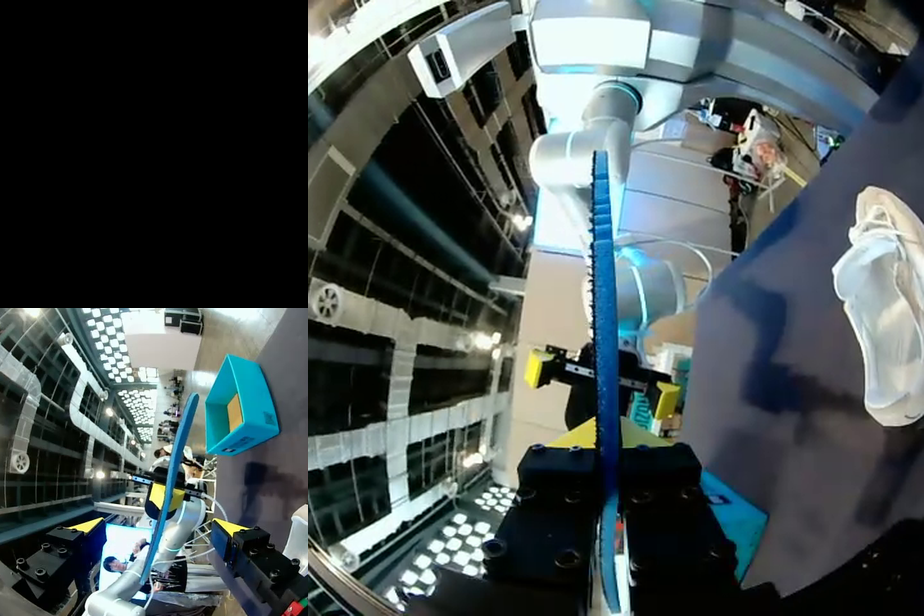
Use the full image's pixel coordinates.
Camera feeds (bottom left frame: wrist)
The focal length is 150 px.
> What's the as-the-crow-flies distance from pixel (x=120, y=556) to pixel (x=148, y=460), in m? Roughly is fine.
6.71
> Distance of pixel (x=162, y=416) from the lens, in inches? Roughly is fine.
308
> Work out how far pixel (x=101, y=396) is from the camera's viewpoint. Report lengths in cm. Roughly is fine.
658
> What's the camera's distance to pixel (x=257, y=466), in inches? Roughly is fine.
18
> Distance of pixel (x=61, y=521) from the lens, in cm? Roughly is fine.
447
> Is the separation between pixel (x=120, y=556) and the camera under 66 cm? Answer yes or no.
No
